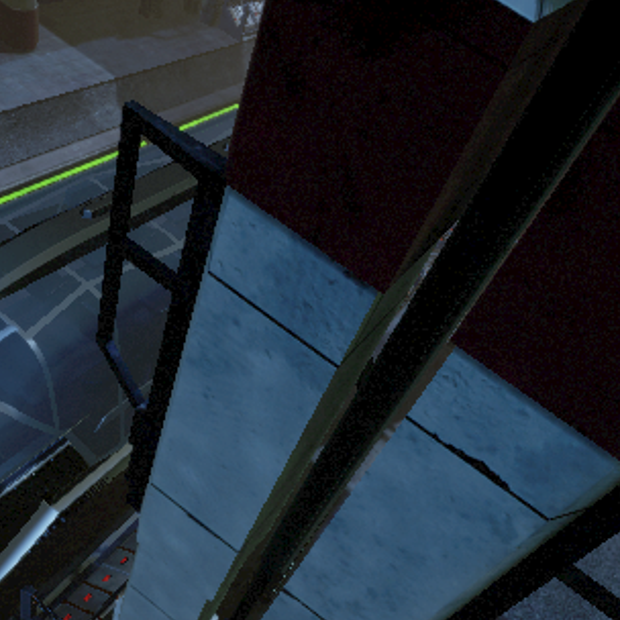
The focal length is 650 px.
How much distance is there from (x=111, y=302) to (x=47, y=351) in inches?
214

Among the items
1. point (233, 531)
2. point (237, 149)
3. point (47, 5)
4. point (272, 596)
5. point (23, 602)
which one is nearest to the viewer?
point (237, 149)

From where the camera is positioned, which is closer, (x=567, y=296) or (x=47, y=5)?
(x=567, y=296)

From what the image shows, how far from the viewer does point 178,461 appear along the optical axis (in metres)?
4.13

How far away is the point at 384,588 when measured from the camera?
360cm

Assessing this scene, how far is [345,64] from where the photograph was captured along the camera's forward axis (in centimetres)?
221

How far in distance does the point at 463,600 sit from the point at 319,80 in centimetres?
281

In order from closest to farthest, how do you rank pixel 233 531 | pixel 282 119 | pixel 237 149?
1. pixel 282 119
2. pixel 237 149
3. pixel 233 531

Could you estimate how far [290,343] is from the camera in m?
3.05

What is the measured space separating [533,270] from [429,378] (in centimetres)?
1369

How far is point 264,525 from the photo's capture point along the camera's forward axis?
4.68m

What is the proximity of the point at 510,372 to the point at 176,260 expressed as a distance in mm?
7768

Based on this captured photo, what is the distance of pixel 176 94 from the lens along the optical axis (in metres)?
22.2

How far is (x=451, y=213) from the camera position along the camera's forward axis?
2.79m

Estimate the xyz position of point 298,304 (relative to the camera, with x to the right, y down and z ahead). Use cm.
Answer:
(-4, -1, 290)

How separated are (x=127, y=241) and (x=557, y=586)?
12.1 meters

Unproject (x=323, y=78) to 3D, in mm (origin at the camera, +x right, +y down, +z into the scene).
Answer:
(54, -782, 2282)

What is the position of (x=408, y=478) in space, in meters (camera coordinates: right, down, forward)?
(0.48, 0.81, 3.05)

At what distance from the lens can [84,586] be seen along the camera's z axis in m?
9.75

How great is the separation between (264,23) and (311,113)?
1.19ft

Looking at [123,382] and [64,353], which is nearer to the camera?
[123,382]

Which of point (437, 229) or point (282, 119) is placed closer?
point (282, 119)

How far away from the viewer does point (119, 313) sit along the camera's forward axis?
396 inches
